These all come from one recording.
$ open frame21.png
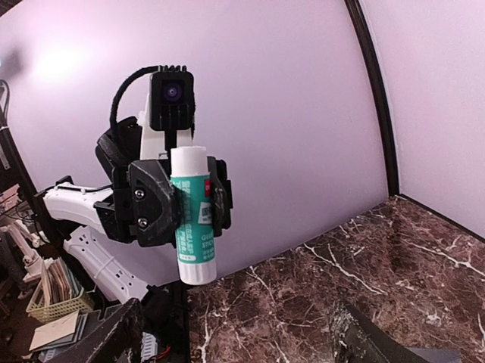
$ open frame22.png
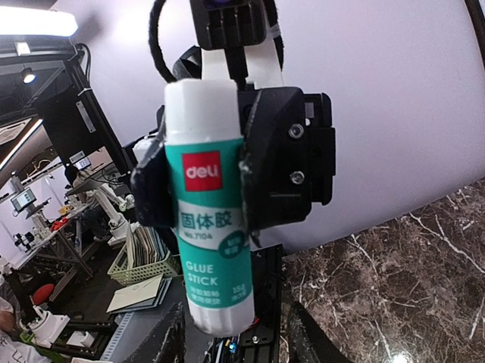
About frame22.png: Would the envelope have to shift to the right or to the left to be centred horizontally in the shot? right
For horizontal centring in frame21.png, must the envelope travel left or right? right
